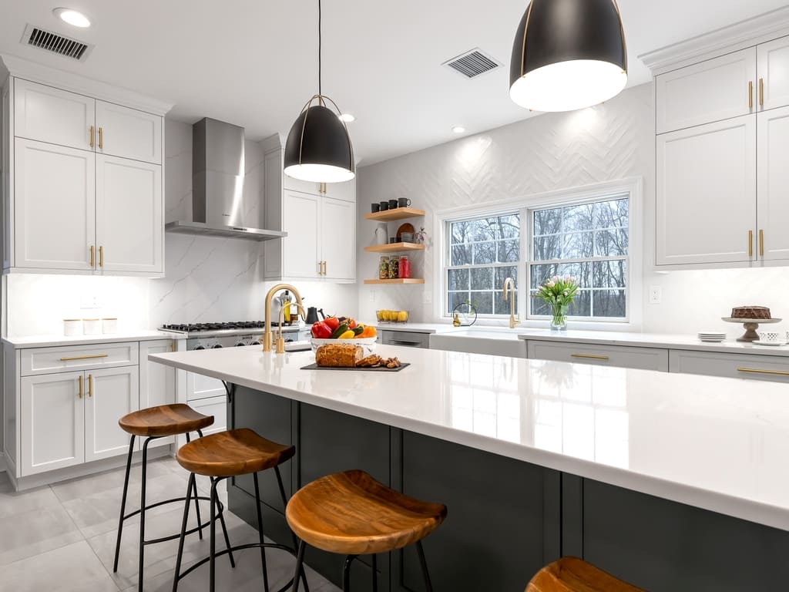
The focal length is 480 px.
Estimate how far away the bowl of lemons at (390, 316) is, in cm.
491.8
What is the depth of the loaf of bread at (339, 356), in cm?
195.1
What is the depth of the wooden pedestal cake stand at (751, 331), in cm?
272.3
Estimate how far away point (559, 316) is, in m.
3.699
